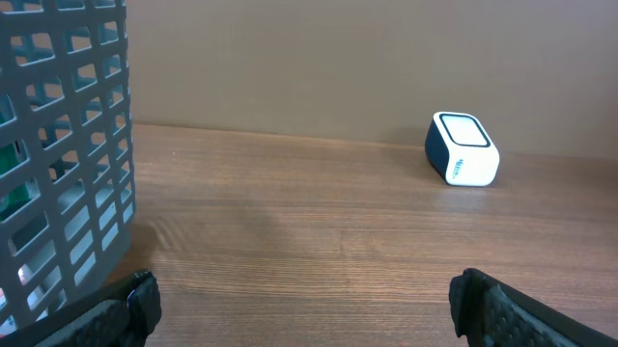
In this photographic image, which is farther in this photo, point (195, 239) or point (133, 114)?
point (133, 114)

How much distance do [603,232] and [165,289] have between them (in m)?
0.579

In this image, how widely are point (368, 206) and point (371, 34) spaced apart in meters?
0.303

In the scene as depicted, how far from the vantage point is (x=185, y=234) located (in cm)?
35.6

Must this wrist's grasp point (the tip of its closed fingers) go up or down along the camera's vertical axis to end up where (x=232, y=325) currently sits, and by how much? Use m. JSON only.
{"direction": "down", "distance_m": 0.096}

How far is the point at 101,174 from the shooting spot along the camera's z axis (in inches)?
9.74

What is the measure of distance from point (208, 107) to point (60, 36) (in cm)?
42.9

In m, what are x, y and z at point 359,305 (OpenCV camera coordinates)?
(0.047, 0.125, 0.298)

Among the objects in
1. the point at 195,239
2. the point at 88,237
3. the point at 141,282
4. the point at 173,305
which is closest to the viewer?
the point at 141,282

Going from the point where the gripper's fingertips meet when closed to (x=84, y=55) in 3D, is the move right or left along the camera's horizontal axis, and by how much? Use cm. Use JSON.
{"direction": "left", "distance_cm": 14.3}

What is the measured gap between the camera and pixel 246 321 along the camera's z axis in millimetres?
271

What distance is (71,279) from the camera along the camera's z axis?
226mm

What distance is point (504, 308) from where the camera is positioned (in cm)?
7.4

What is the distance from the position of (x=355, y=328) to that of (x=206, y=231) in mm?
196

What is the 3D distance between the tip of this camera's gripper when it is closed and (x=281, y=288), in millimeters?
225

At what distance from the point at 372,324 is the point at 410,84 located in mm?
450

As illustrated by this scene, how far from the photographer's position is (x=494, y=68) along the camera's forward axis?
1.879 ft

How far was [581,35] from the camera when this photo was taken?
545 millimetres

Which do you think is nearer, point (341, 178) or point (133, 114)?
point (341, 178)

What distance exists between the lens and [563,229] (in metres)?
0.441

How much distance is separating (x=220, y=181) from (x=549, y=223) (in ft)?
1.588

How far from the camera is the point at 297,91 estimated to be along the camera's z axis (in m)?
0.585

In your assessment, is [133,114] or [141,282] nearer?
[141,282]

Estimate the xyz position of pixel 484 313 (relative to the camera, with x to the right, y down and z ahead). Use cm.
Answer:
(4.6, 3.7, 8.2)

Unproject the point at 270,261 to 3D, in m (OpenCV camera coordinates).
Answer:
(-0.042, 0.093, 0.334)

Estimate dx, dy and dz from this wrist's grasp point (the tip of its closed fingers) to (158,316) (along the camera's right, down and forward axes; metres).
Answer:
(-0.046, 0.010, 0.001)

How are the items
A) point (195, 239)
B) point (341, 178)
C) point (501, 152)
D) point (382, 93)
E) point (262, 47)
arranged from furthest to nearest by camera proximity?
point (501, 152) → point (382, 93) → point (262, 47) → point (341, 178) → point (195, 239)
